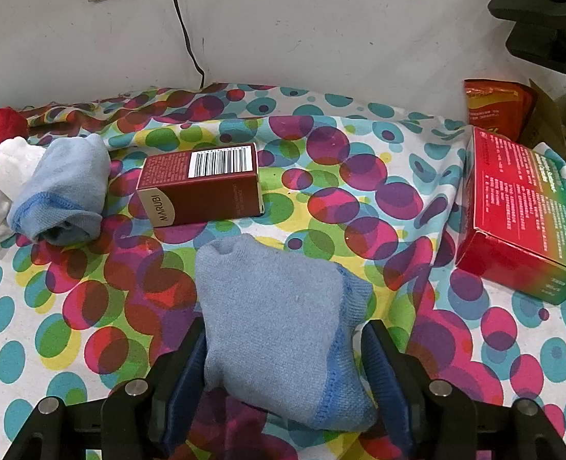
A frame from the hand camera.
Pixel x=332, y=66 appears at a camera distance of 24.5 cm.
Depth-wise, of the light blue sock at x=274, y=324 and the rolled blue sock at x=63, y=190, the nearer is the light blue sock.
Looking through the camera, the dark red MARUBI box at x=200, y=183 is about 14.6 cm away.
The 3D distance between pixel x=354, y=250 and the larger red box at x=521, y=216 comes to 9.1 cm.
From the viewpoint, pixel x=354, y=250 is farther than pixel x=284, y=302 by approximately 5.7 cm.
